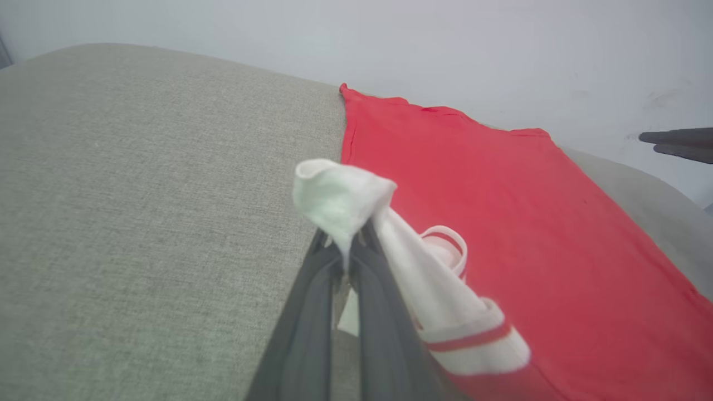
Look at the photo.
Input: Is point (255, 211) nearer to the camera than point (218, 377), or the other way round?
Output: Point (218, 377).
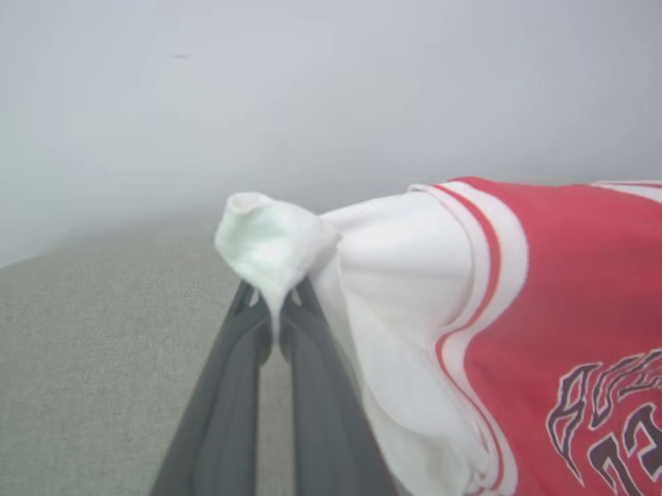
Input: Is point (157, 21) nearer to the camera than point (398, 103), or the other way round?
Output: Point (157, 21).
